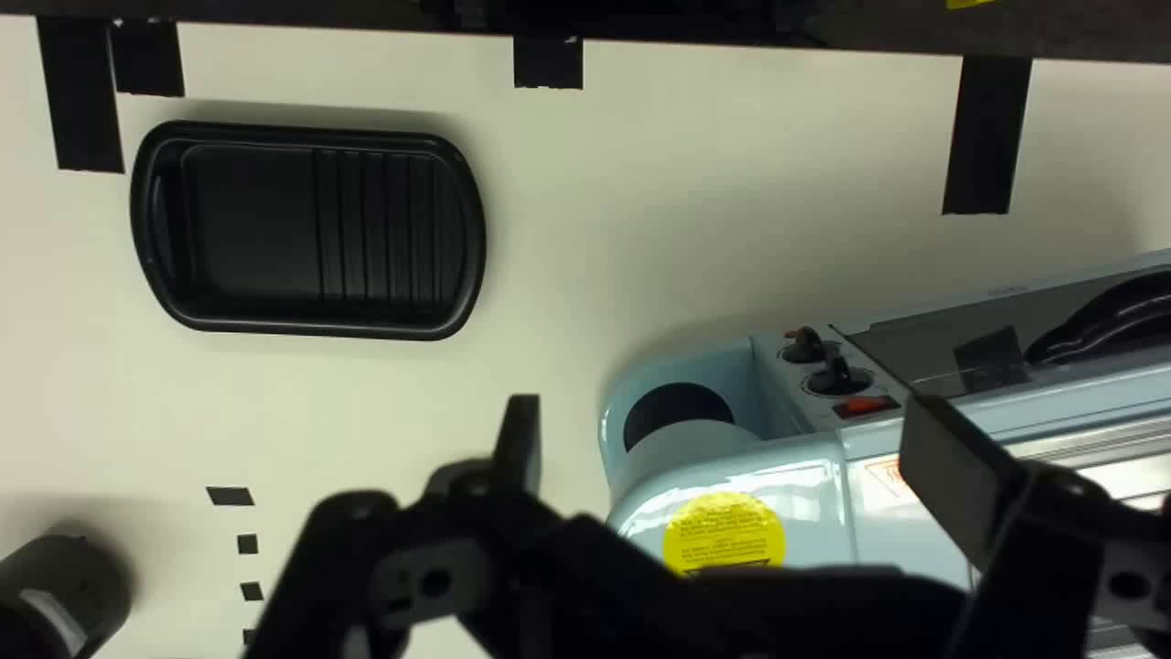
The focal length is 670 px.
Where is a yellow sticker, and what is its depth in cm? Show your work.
Pixel: (723, 531)
Edges: (664, 535), (782, 526)
Size in pixels = √((782 − 664)² + (535 − 526)²) = 118 px
Actual size ≈ 6.3 cm
Distance from the camera = focal length × actual size ÷ size in pixels = 670 × 6.3 ÷ 118 = 35.8 cm
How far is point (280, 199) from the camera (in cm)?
51.4
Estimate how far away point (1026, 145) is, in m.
0.498
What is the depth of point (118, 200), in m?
0.525
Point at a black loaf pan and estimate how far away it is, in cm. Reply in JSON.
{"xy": [306, 230], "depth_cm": 52.0}
